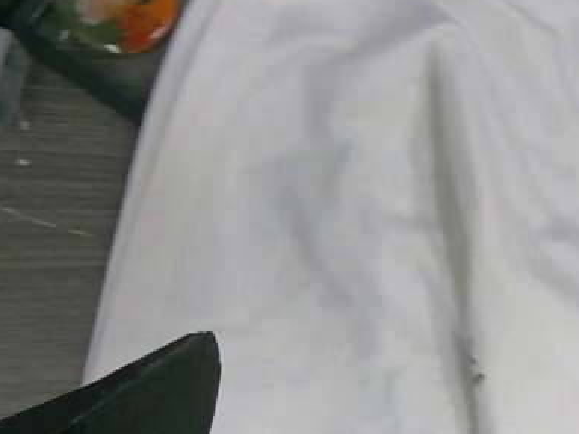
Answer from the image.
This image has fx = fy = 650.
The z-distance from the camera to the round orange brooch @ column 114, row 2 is 0.269 m.
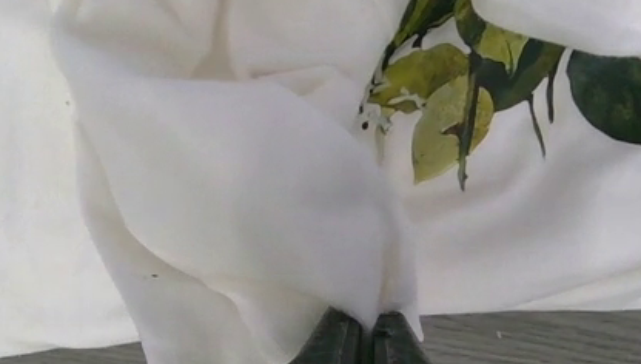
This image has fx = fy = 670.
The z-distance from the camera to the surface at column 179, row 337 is 0.155 m.
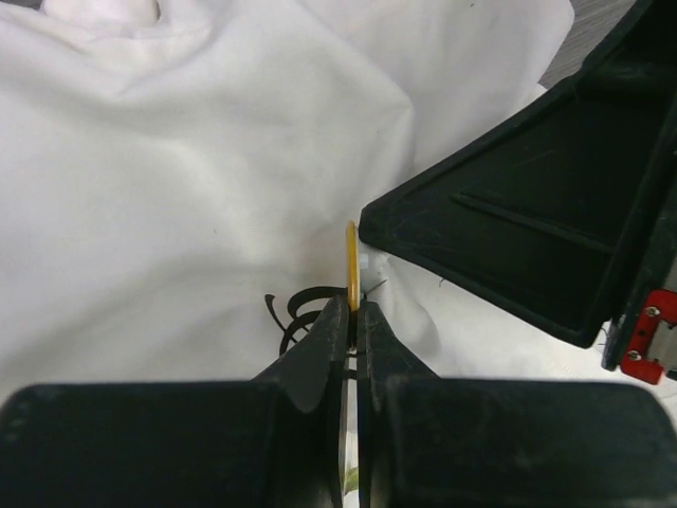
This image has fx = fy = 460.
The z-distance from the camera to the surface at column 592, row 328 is 0.102 m.
